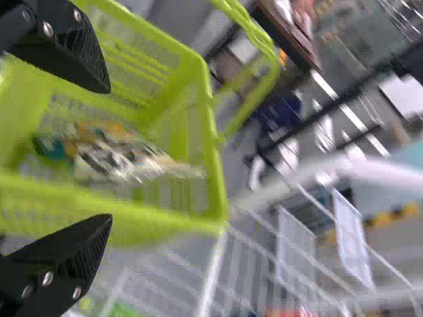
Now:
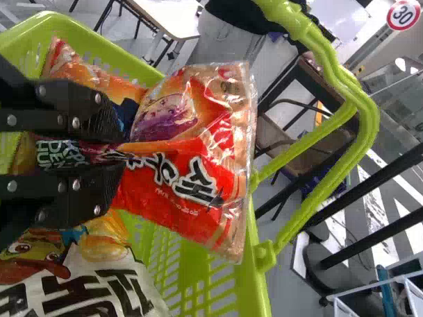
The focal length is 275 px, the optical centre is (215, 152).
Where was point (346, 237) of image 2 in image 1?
[297, 163]
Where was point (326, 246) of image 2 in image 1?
[278, 169]
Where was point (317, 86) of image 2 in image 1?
[271, 26]
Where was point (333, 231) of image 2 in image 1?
[285, 157]
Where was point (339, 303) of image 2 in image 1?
[284, 211]
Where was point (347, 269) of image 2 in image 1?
hidden
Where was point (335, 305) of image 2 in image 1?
[281, 213]
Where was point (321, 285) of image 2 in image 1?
hidden
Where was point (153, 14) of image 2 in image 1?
out of view
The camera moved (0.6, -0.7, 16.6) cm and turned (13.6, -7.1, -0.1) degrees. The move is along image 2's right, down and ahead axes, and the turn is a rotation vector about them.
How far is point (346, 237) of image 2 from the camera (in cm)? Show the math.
In image 1: (297, 163)
Lens distortion: small
Corrected for the turn = (297, 163) rotated by (-13.6, 7.1, 0.1) degrees = (340, 233)
Disparity in x = 340 - 346 = -6 px, too small to triangulate
Estimated depth: about 233.6 cm
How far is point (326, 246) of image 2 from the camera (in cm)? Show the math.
In image 1: (278, 169)
Lens distortion: small
Corrected for the turn = (278, 169) rotated by (-13.6, 7.1, 0.1) degrees = (319, 239)
Disparity in x = 319 - 326 = -7 px, too small to triangulate
Estimated depth: about 206.5 cm
